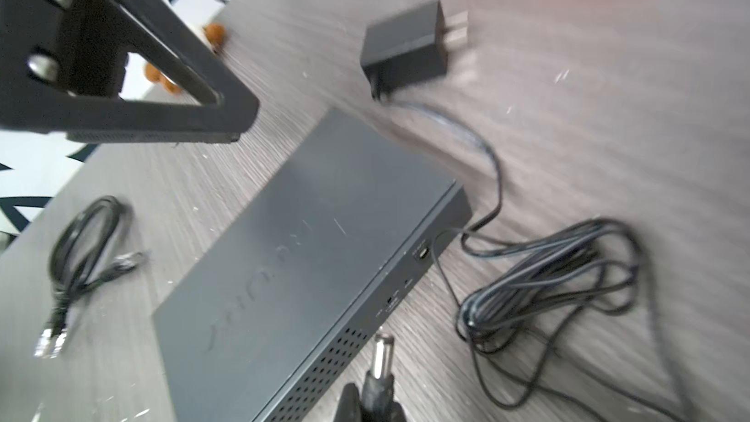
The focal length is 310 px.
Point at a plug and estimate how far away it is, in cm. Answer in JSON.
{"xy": [411, 40], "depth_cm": 17.4}
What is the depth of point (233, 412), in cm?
12.9
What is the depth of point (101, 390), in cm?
21.5
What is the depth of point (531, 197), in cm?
13.8
